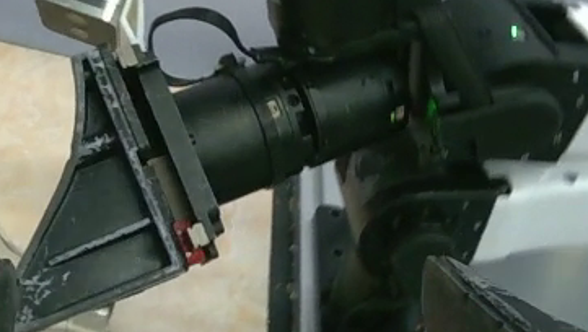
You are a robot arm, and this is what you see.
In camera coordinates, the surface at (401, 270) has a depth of 367 millimeters.
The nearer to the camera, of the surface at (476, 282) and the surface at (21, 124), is the surface at (476, 282).
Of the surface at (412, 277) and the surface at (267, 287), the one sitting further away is the surface at (267, 287).
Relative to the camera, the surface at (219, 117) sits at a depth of 303 millimeters.
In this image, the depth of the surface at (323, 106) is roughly 311 millimeters.
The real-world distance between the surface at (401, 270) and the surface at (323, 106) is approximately 106 millimeters.
